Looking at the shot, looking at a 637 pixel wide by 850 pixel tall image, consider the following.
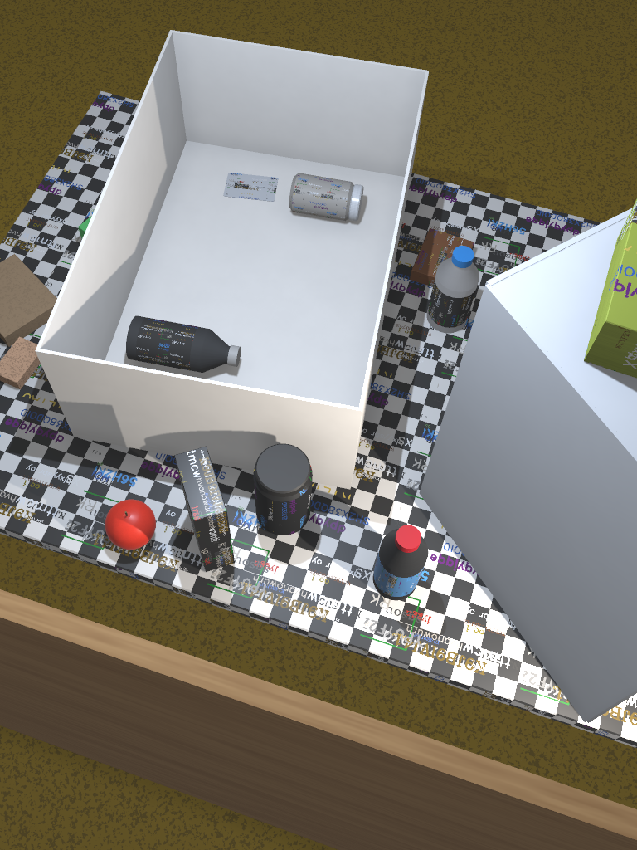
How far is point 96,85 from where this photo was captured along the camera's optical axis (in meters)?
2.53

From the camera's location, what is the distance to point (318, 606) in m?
1.15

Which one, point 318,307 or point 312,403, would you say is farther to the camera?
point 318,307

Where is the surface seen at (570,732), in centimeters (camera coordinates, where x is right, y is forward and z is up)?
(48.8, 171.1, -59.6)

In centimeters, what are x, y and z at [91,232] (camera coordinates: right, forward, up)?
(-29.9, 116.3, 25.3)

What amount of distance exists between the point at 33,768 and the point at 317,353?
97.3 cm

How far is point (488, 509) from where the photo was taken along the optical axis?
41.15 inches

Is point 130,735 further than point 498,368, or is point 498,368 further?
point 130,735

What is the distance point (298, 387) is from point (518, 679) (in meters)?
0.51

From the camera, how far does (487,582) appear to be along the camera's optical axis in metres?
1.16

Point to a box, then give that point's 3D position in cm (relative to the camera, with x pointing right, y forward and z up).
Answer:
(206,508), at (-13.0, 101.9, -9.6)

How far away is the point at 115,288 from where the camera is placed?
130.3 centimetres

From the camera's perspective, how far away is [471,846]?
946 millimetres

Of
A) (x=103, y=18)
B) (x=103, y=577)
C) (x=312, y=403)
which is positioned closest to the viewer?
(x=312, y=403)

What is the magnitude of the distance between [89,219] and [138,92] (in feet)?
4.32

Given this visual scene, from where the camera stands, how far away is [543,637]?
1.08 meters

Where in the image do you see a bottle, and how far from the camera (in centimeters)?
(400, 563), 105.5 centimeters

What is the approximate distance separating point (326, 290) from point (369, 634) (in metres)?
0.55

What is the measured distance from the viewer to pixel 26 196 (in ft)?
7.62
